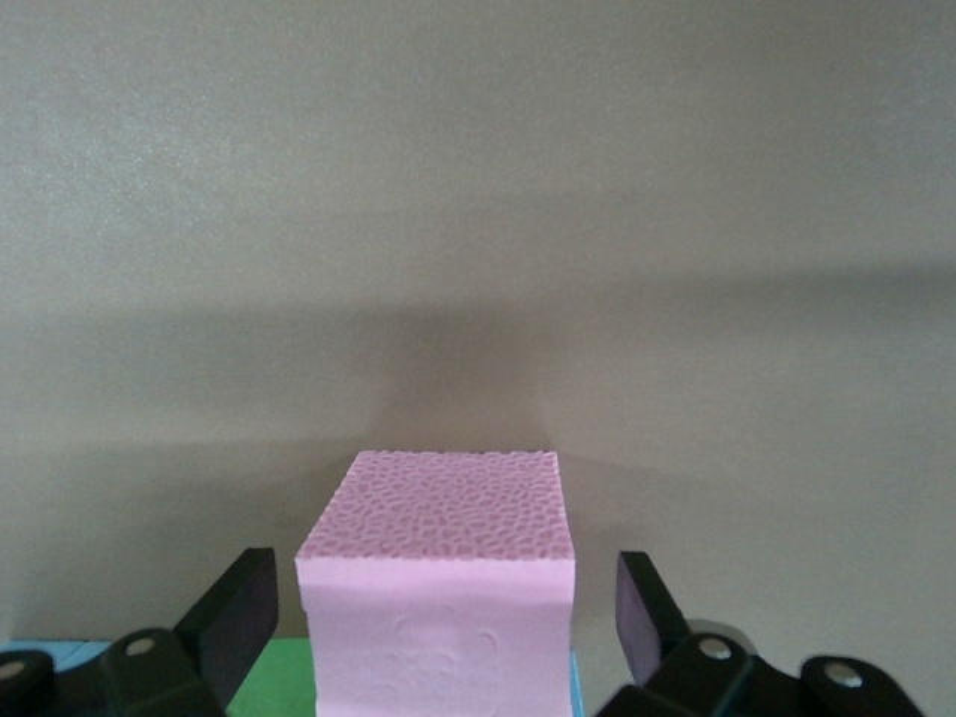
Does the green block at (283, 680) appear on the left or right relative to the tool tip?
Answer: Looks like left.
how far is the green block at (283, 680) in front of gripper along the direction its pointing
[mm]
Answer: Around 8 mm to go.
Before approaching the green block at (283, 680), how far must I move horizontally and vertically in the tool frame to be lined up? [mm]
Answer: It's 51 mm to the left and 35 mm down in the gripper's frame.
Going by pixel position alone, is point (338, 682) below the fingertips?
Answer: Yes.
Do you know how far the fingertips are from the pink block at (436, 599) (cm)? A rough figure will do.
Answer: 5 cm in a straight line.
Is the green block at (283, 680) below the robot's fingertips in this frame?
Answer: Yes.
